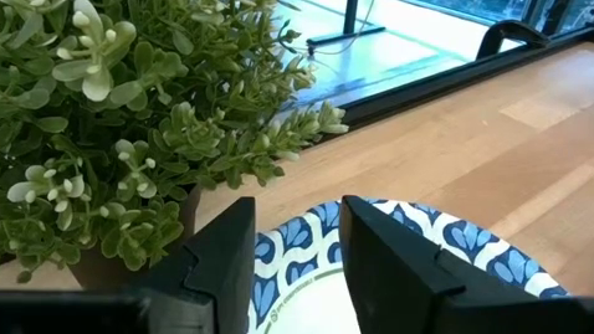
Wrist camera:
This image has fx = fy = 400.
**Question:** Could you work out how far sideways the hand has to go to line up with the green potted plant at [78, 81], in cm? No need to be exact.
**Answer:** 6 cm left

